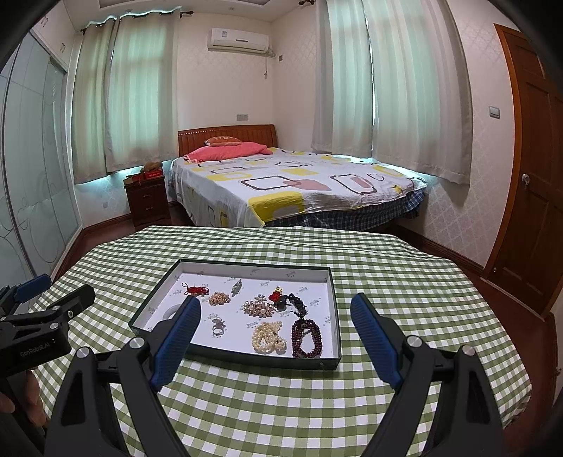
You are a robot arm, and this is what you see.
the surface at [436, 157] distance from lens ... 116 cm
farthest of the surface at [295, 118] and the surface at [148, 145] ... the surface at [295, 118]
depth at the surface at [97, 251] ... 56 cm
